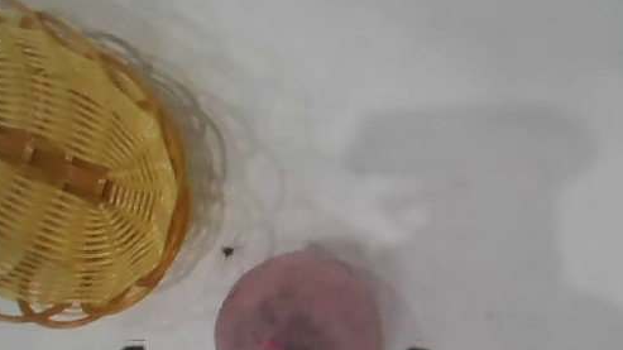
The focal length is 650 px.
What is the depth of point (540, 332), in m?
0.24
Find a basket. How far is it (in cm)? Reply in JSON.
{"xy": [28, 176], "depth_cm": 28.0}
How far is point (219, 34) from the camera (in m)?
0.27
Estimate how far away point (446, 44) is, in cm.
24.2
